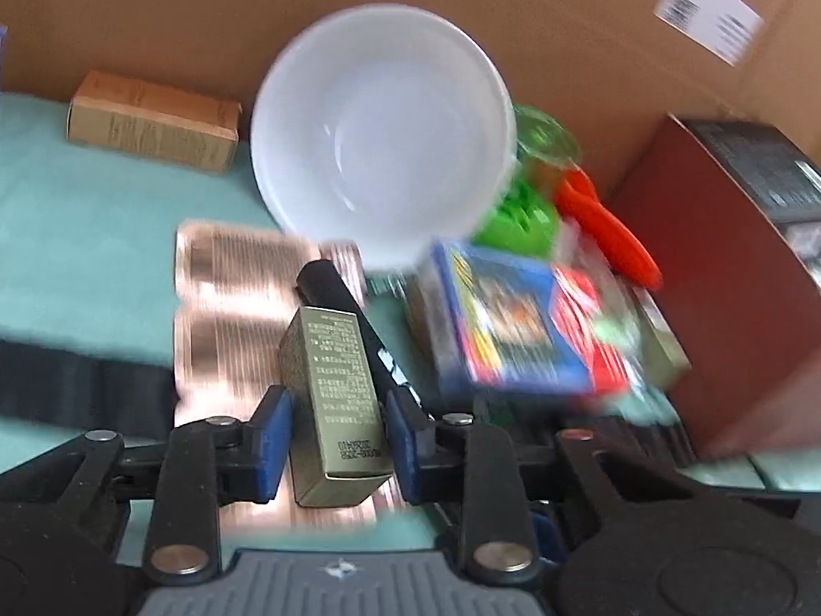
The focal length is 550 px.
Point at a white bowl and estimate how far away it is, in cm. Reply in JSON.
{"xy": [382, 133], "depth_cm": 25.2}
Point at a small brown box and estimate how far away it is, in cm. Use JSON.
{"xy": [119, 113], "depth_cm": 22.5}
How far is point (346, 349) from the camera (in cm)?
15.0
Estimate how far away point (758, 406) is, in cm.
20.3
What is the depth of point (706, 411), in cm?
23.2
